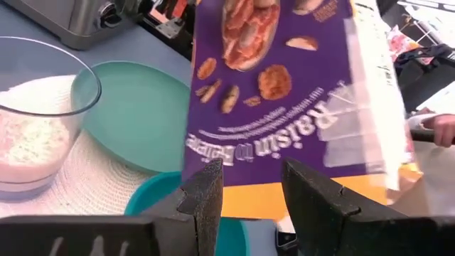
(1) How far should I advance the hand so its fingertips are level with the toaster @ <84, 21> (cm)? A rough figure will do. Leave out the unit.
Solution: 35
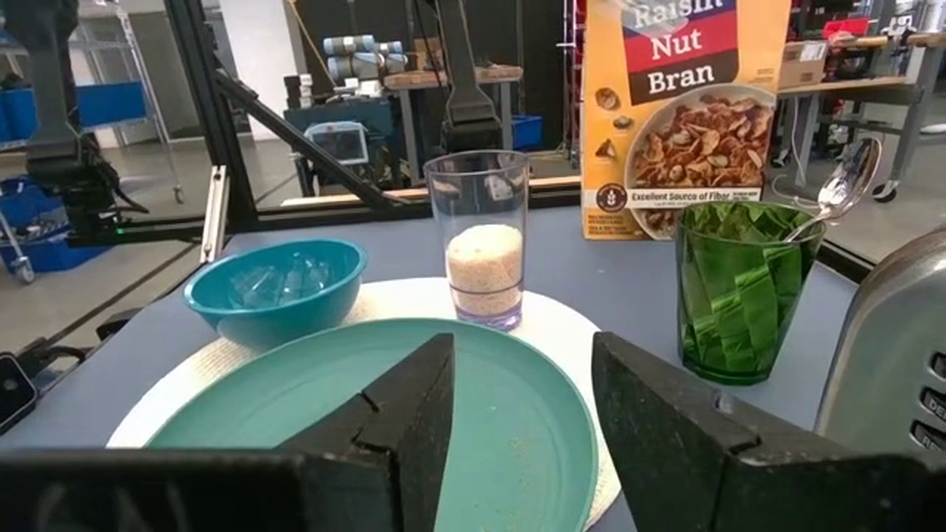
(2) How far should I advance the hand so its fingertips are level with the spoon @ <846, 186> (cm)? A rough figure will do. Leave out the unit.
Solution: 19
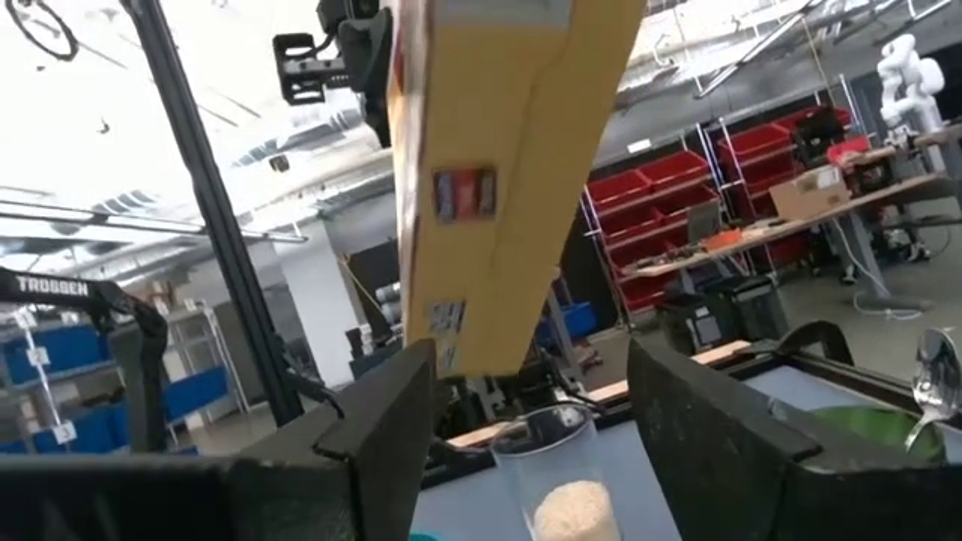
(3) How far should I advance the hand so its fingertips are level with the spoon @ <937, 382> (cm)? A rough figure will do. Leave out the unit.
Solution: 13
